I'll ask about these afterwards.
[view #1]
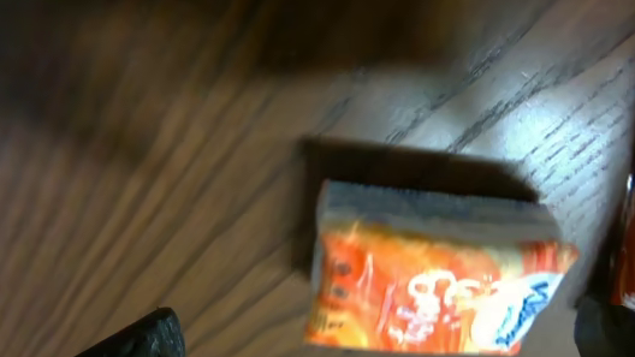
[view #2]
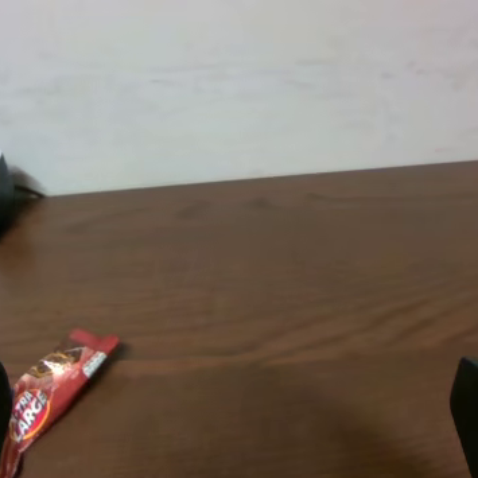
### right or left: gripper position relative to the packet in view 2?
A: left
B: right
B

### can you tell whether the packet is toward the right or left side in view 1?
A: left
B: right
B

